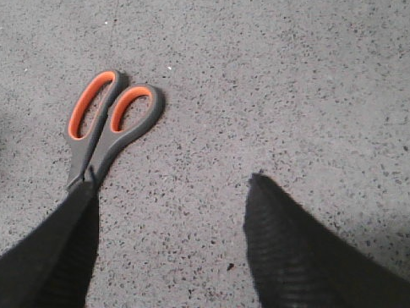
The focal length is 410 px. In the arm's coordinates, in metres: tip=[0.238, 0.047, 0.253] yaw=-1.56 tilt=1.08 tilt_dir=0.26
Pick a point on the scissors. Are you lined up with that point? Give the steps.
Scissors: pixel (107, 119)
Spot straight below the gripper: (290, 303)
Error right in the picture ≈ -0.111 m
Error up in the picture ≈ 0.138 m
Picture right, in the arm's axes = (cos(yaw), sin(yaw)) = (cos(-1.56), sin(-1.56)) = (0.011, -1.000)
Picture up, in the arm's axes = (-sin(yaw), cos(yaw)) = (1.000, 0.011)
Move = error right · picture right + error up · picture up = -0.111 · (0.011, -1.000) + 0.138 · (1.000, 0.011) = (0.137, 0.113) m
New position = tip + move = (0.238, 0.047) + (0.137, 0.113) = (0.375, 0.160) m
Length of the move = √(0.137² + 0.113²) = 0.178 m
Lined up (within 0.02 m)? 0.178 ≥ 0.02, so no
